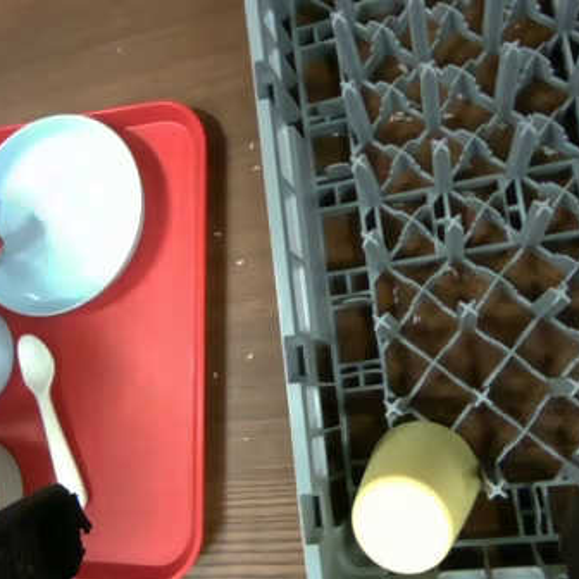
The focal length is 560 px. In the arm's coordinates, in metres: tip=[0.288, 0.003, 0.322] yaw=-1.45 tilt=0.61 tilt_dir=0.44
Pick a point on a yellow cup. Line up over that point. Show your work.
Yellow cup: pixel (421, 481)
Going straight down, the gripper lands at: (411, 423)
Error right in the picture ≈ 0.008 m
Error up in the picture ≈ -0.028 m
Picture right, in the arm's axes = (cos(yaw), sin(yaw)) = (cos(-1.45), sin(-1.45)) = (0.121, -0.993)
Picture up, in the arm's axes = (-sin(yaw), cos(yaw)) = (0.993, 0.121)
Move = error right × picture right + error up × picture up = 0.008 × (0.121, -0.993) + (-0.028) × (0.993, 0.121) = (-0.027, -0.011) m
Goal = tip + move = (0.288, 0.003) + (-0.027, -0.011) = (0.261, -0.008) m
Distance to move = √((-0.027)² + (-0.011)²) = 0.029 m
Already lined up (within 0.02 m)? 0.029 ≥ 0.02, so no
